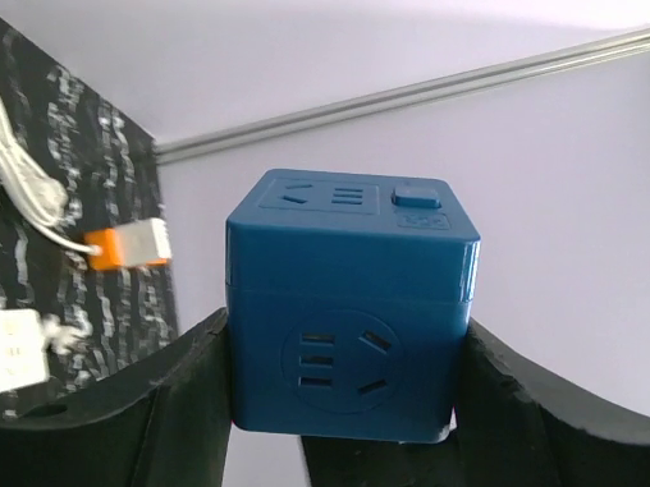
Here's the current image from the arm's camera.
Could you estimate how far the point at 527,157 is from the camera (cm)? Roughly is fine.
About 88 centimeters from the camera.
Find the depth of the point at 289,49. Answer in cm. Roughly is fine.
That's 75 centimeters.
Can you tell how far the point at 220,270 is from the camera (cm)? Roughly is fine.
Close to 92 centimeters.
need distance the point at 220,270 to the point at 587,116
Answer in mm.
Straight line: 723 millimeters.
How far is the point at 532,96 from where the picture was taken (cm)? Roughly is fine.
About 90 centimeters.
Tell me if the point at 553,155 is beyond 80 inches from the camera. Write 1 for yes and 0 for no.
0
